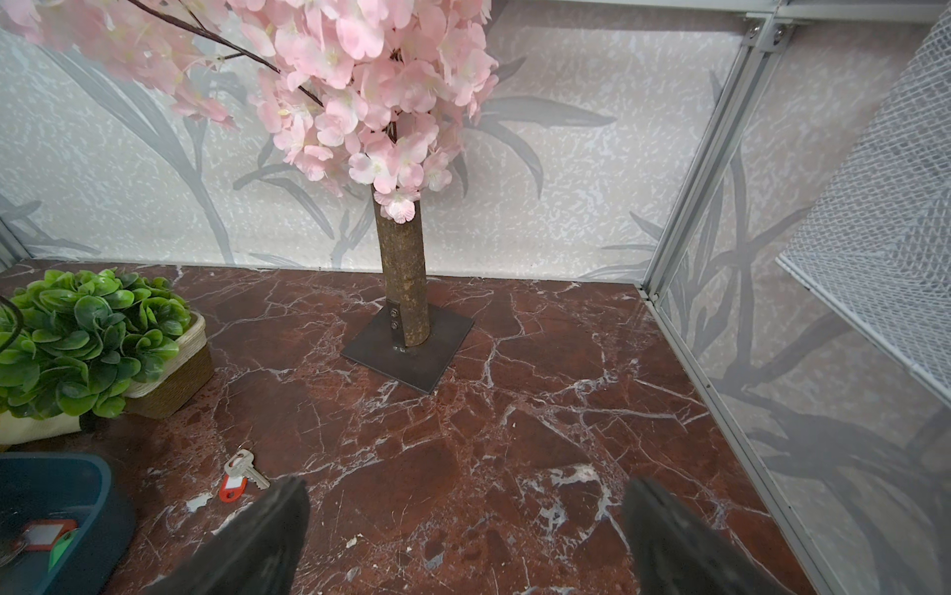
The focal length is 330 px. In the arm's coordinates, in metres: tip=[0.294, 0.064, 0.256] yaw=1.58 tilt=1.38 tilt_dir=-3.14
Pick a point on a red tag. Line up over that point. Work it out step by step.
Red tag: at (233, 486)
Where the gripper would land: below the picture
Gap right in the picture: about -0.232 m
Gap up in the picture: about 0.112 m
Picture right, in the arm's axes = (cos(yaw), sin(yaw)) = (cos(1.58), sin(1.58)) = (-0.009, 1.000)
Picture up, in the arm's axes = (-sin(yaw), cos(yaw)) = (-1.000, -0.009)
Move = gap right * picture right + gap up * picture up = -0.232 * (-0.009, 1.000) + 0.112 * (-1.000, -0.009) = (-0.110, -0.233) m
Target = tip + move = (0.294, 0.064) + (-0.110, -0.233) = (0.184, -0.169) m
Length of the move = sqrt((-0.110)^2 + (-0.233)^2) = 0.258 m
Lined up already (within 0.02 m)? 0.258 >= 0.02, so no
